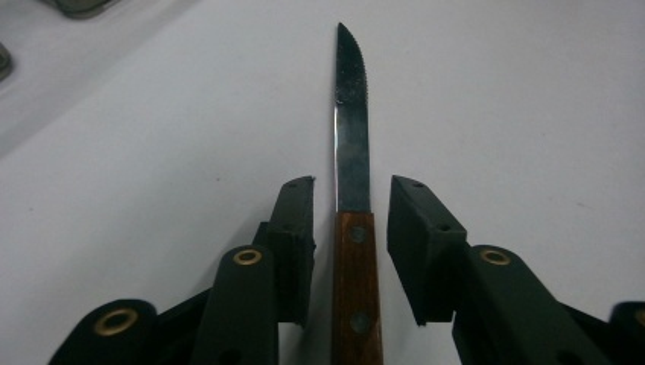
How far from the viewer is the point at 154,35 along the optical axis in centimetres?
15.4

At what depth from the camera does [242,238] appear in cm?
11.5

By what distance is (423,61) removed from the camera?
168 mm

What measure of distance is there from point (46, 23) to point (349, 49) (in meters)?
0.140

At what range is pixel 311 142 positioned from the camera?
5.40 inches

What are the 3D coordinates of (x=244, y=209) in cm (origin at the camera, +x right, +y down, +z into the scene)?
(-2.9, 1.0, 12.0)

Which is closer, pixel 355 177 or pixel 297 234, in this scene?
pixel 297 234

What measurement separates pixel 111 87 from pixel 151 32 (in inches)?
1.42

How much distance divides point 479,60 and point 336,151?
0.106 m

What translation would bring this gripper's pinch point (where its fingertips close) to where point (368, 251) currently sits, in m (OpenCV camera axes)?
(0.003, 0.012, -0.021)

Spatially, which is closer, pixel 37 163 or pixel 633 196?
pixel 37 163

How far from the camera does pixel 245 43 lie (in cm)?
15.9

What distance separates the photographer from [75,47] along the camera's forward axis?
5.74 inches

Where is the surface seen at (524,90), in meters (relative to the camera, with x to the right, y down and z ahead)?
(0.103, -0.047, 0.168)

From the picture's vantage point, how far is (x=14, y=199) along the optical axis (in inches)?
4.41

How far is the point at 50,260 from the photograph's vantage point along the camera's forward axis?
4.12 inches

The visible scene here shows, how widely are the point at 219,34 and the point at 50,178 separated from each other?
9.5cm

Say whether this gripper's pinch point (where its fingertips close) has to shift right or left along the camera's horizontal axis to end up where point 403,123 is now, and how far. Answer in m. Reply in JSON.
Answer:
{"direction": "right", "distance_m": 0.027}

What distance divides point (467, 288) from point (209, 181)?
0.095 m

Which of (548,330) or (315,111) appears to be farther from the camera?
(315,111)

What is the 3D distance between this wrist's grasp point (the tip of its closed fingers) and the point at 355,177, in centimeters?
1.0

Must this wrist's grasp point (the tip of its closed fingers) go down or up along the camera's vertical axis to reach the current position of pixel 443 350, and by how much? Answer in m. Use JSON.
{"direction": "down", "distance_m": 0.047}

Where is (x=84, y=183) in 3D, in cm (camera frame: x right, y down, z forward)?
(-8.6, 0.0, 11.8)

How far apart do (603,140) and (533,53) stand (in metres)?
0.060

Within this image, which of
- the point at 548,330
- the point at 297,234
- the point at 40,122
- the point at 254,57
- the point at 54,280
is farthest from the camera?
the point at 254,57

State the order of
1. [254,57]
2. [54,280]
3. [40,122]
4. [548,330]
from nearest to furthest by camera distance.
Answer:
[548,330]
[54,280]
[40,122]
[254,57]

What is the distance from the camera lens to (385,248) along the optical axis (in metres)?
0.100
